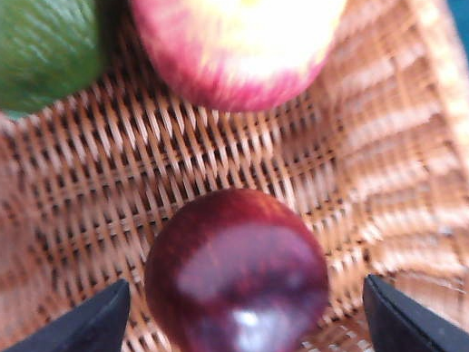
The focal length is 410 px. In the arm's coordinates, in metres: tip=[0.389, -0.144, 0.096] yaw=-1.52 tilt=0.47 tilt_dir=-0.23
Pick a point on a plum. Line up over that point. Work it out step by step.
Plum: at (237, 283)
Going straight down, the gripper lands at: (251, 288)
Error right in the picture ≈ -0.004 m
Error up in the picture ≈ 0.002 m
Picture right, in the arm's axes = (cos(yaw), sin(yaw)) = (cos(-1.52), sin(-1.52)) = (0.051, -0.999)
Picture up, in the arm's axes = (-sin(yaw), cos(yaw)) = (0.999, 0.051)
Move = error right * picture right + error up * picture up = -0.004 * (0.051, -0.999) + 0.002 * (0.999, 0.051) = (0.002, 0.004) m
New position = tip + move = (0.389, -0.144) + (0.002, 0.004) = (0.391, -0.140) m
Distance to move = sqrt(0.002^2 + 0.004^2) = 0.004 m
Lined up before moving (within 0.02 m)? 0.004 < 0.02, so yes
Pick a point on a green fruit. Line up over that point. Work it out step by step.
Green fruit: at (24, 35)
Going straight down, the gripper lands at: (251, 288)
Error right in the picture ≈ -0.068 m
Error up in the picture ≈ 0.078 m
Picture right, in the arm's axes = (cos(yaw), sin(yaw)) = (cos(-1.52), sin(-1.52)) = (0.051, -0.999)
Picture up, in the arm's axes = (-sin(yaw), cos(yaw)) = (0.999, 0.051)
Move = error right * picture right + error up * picture up = -0.068 * (0.051, -0.999) + 0.078 * (0.999, 0.051) = (0.074, 0.072) m
New position = tip + move = (0.389, -0.144) + (0.074, 0.072) = (0.463, -0.072) m
Distance to move = sqrt(0.074^2 + 0.072^2) = 0.103 m
Lined up before moving (within 0.02 m)? 0.103 >= 0.02, so no
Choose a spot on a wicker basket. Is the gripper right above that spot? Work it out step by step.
Wicker basket: at (386, 145)
Going straight down, the gripper lands at: (251, 288)
Error right in the picture ≈ 0.060 m
Error up in the picture ≈ 0.050 m
Picture right, in the arm's axes = (cos(yaw), sin(yaw)) = (cos(-1.52), sin(-1.52)) = (0.051, -0.999)
Picture up, in the arm's axes = (-sin(yaw), cos(yaw)) = (0.999, 0.051)
Move = error right * picture right + error up * picture up = 0.060 * (0.051, -0.999) + 0.050 * (0.999, 0.051) = (0.053, -0.057) m
New position = tip + move = (0.389, -0.144) + (0.053, -0.057) = (0.442, -0.201) m
Distance to move = sqrt(0.053^2 + (-0.057)^2) = 0.078 m
Lined up (within 0.02 m)? 0.078 >= 0.02, so no
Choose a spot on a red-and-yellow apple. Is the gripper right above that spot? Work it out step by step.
Red-and-yellow apple: at (237, 31)
Going straight down, the gripper lands at: (251, 288)
Error right in the picture ≈ -0.004 m
Error up in the picture ≈ 0.075 m
Picture right, in the arm's axes = (cos(yaw), sin(yaw)) = (cos(-1.52), sin(-1.52)) = (0.051, -0.999)
Picture up, in the arm's axes = (-sin(yaw), cos(yaw)) = (0.999, 0.051)
Move = error right * picture right + error up * picture up = -0.004 * (0.051, -0.999) + 0.075 * (0.999, 0.051) = (0.075, 0.008) m
New position = tip + move = (0.389, -0.144) + (0.075, 0.008) = (0.464, -0.136) m
Distance to move = sqrt(0.075^2 + 0.008^2) = 0.075 m
Lined up (within 0.02 m)? 0.075 >= 0.02, so no
